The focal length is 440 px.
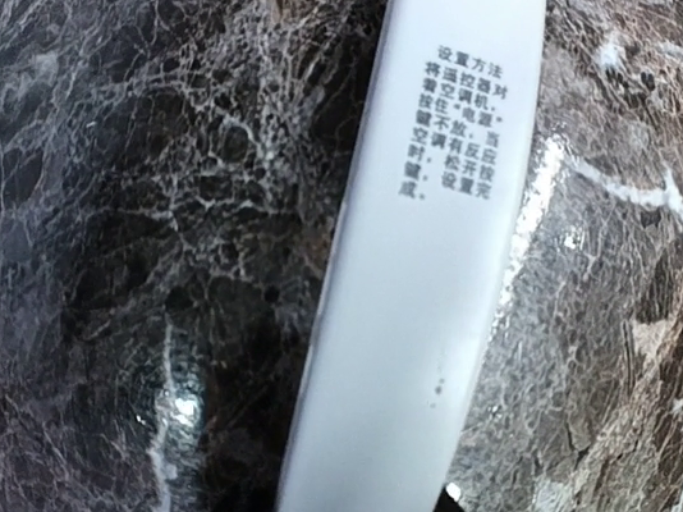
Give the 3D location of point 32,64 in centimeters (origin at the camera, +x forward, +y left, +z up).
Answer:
(8.5, 7.7, 4.9)

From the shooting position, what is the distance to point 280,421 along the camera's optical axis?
3.67 inches

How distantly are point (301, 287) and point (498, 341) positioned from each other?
0.155 ft

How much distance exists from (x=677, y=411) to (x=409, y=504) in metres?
0.10

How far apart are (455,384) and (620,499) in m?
0.09

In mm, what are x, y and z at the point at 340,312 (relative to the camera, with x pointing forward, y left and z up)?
(67, 0, -9)

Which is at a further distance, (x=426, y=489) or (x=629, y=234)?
(x=629, y=234)

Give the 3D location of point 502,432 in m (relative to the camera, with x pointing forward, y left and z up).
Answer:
(0.098, -0.040, -0.043)

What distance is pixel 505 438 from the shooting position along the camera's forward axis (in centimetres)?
9.8

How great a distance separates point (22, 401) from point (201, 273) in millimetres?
62

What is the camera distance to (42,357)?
8.8 cm

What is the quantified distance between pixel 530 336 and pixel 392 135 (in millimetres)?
62

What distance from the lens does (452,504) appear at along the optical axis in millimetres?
77

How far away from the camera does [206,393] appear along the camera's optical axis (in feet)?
0.30

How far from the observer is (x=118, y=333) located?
3.52 inches

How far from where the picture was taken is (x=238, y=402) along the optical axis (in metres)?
0.09

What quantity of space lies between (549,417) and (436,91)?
8.4 centimetres

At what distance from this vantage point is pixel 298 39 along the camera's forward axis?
0.297ft

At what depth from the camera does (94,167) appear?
0.09 metres

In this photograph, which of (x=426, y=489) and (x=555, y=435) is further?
(x=555, y=435)
